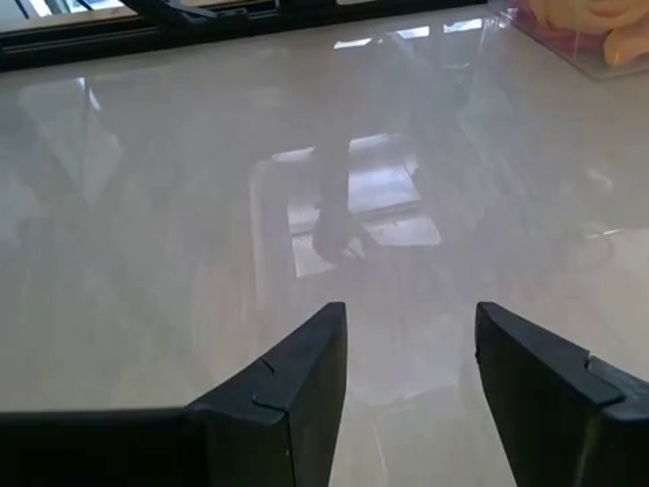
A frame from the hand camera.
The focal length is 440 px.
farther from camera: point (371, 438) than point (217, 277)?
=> no
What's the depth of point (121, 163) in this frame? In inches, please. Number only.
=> 14
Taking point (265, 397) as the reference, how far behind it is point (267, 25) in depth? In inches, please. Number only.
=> 17
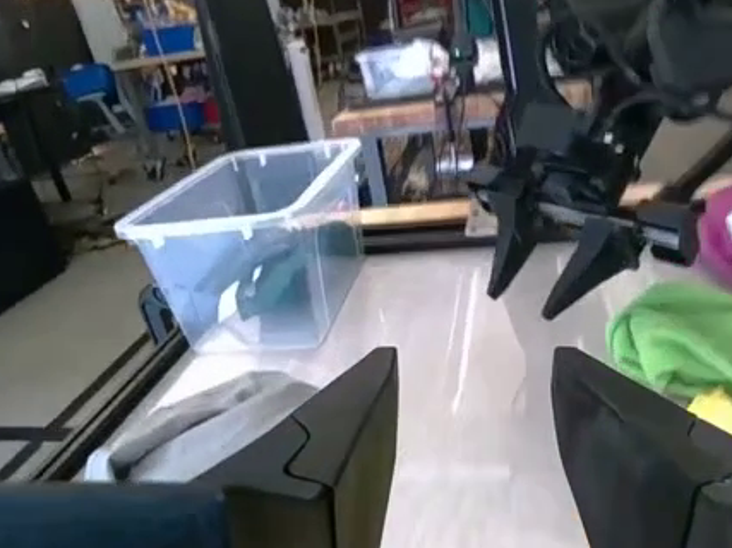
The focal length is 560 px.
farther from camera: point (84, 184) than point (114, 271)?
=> yes
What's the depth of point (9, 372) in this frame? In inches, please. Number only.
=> 98
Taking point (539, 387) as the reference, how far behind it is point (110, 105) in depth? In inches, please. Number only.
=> 161
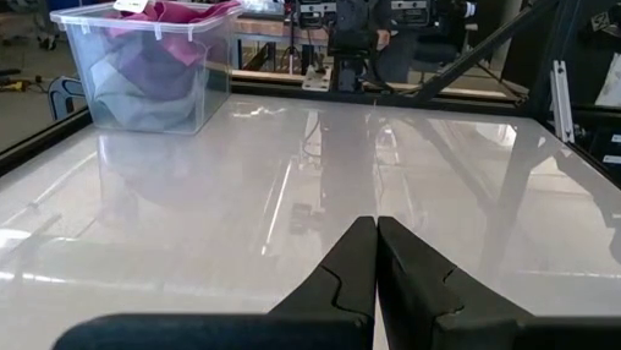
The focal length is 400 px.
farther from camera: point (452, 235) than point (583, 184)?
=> no
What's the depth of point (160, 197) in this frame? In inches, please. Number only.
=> 16
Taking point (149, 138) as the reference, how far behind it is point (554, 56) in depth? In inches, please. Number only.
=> 5
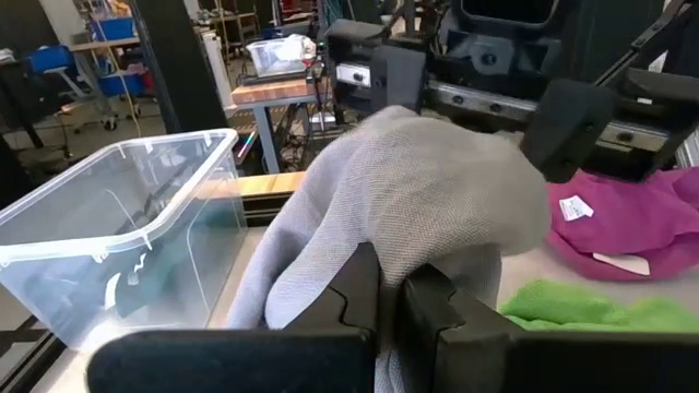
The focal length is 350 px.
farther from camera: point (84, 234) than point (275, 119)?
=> no
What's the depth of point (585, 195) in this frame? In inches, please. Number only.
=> 16
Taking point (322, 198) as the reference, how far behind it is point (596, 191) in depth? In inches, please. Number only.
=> 11
